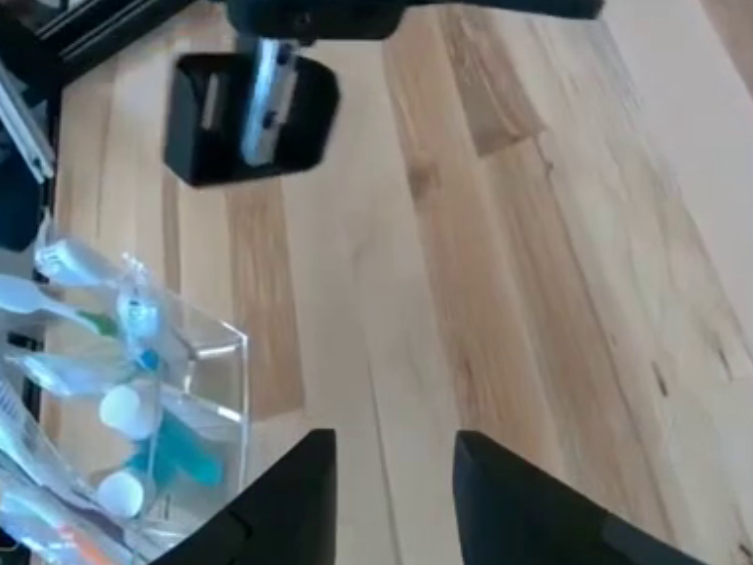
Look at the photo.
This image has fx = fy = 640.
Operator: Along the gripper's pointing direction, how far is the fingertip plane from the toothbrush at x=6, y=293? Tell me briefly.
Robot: Looks like 5.8 inches.
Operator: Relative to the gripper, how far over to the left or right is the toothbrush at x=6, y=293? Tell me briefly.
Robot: Looks like 5.5 inches to the left.
